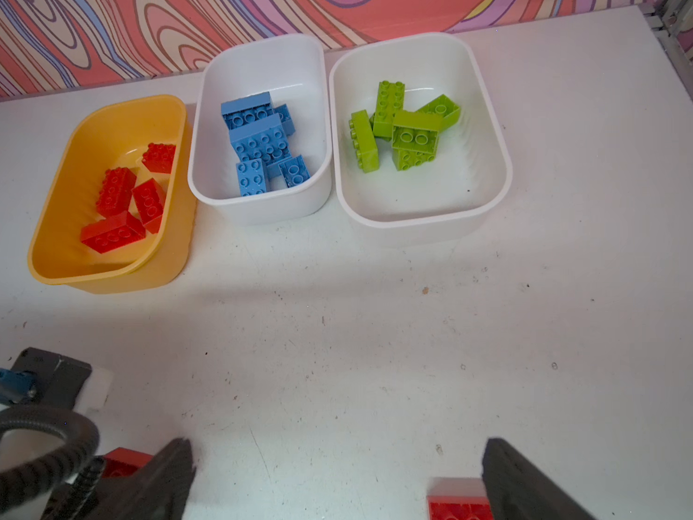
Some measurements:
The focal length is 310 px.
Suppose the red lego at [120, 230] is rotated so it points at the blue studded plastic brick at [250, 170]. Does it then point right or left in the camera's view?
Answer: right
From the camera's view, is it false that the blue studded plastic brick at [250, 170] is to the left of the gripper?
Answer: no
